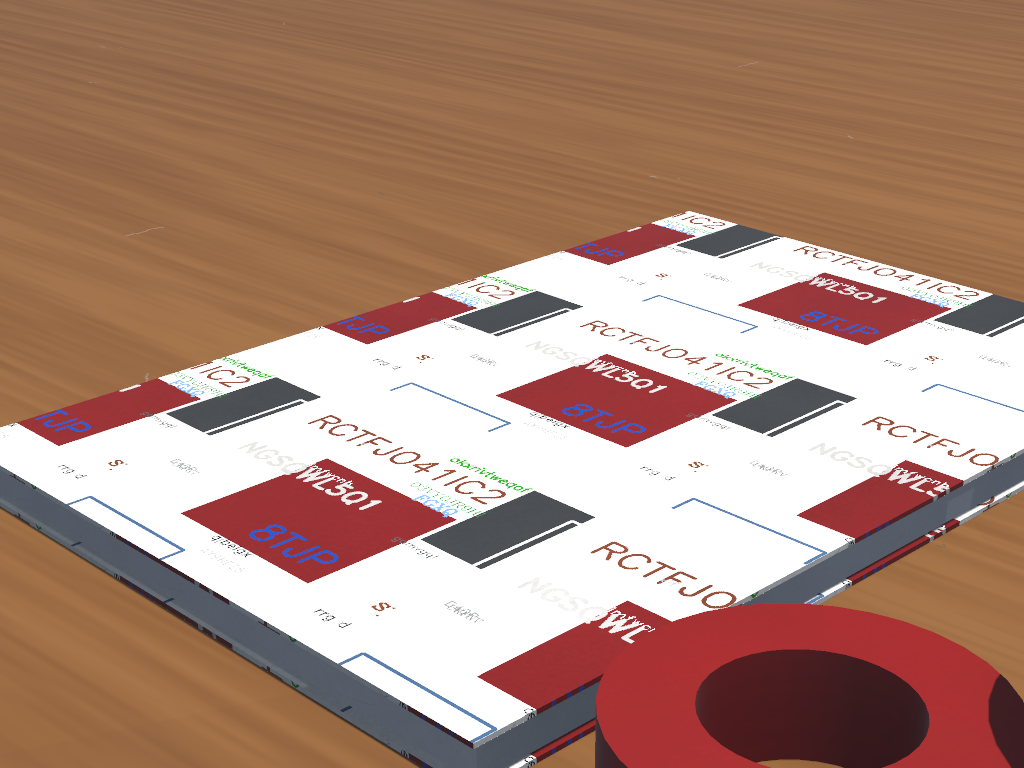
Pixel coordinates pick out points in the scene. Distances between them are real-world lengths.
<question>Point <558, 668> from point <935, 647>, distance?</question>
<answer>5.7 cm</answer>
<question>I want to know how far point <785, 723> is from the camera.</question>
<answer>27.3 cm</answer>
<question>Work out how far point <558, 668> is from the camera's viewpoint.</question>
<answer>28.2 cm</answer>
<question>how far is point <785, 723> from point <842, 391> in real life</question>
<answer>12.4 cm</answer>
